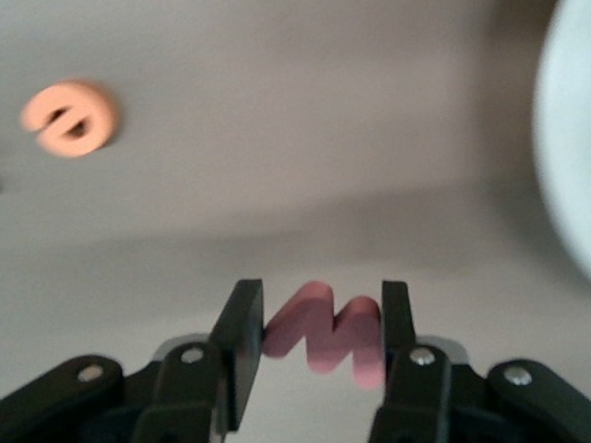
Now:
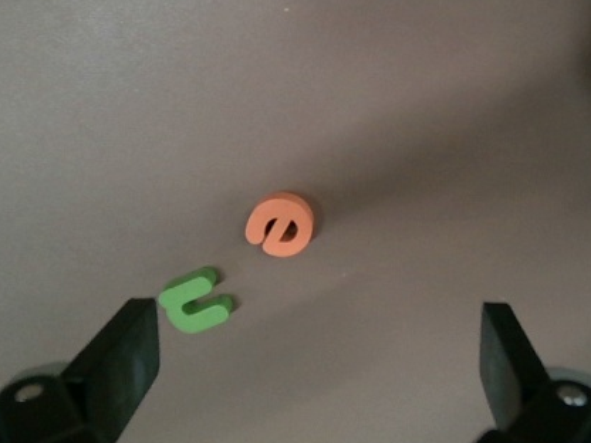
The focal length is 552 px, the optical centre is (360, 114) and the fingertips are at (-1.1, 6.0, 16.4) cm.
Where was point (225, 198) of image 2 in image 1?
[14, 64]
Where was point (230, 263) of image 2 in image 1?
out of view
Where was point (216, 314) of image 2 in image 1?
out of view
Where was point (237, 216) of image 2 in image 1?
[22, 90]
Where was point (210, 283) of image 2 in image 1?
out of view
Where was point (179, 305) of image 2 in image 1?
out of view
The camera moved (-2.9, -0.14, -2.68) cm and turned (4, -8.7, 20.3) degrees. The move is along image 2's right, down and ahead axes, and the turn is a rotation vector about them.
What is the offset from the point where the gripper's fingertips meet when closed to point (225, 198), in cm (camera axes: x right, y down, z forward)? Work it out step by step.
In image 1: (14, 64)
Lens distortion: small
Without the rotation = (14, 64) rotated by (-4, 8.7, -20.3) degrees = (129, 204)
Disparity in x = 129 - 225 = -96 px
Pixels from centre = 129 - 360 = -231 px
Depth = (focal length · move right - pixels from centre · move ahead) / disparity = (552 · (-2.9) - (-231) · (-2.68)) / (-96) = (-1600.8 - 619.08) / (-96) = -2219.88 / (-96) = 23.1 cm
Right of the camera = (x - centre x) · depth / focal length = (225 - 360) · 23.1 / 552 = -5.6 cm
Down from the camera = (y - centre y) · depth / focal length = (198 - 114) · 23.1 / 552 = 3.5 cm
Offset = (right, down, depth) - fingertips = (-5.6, 3.5, 23.1) - (-1.1, 6.0, 16.4) = (-4.5, -2.5, 6.7) cm
Between the fingers? no
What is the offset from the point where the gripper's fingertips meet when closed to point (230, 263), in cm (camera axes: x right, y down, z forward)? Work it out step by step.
In image 1: out of view, so can't triangulate
Depth by eye ≈ 23.2 cm
Right of the camera = (x - centre x) · depth / focal length = (230 - 360) · 23.2 / 552 = -5.5 cm
Down from the camera = (y - centre y) · depth / focal length = (263 - 114) · 23.2 / 552 = 6.3 cm
Offset = (right, down, depth) - fingertips = (-5.5, 6.3, 23.2) - (-1.1, 6.0, 16.4) = (-4.4, 0.3, 6.8) cm
Between the fingers? no
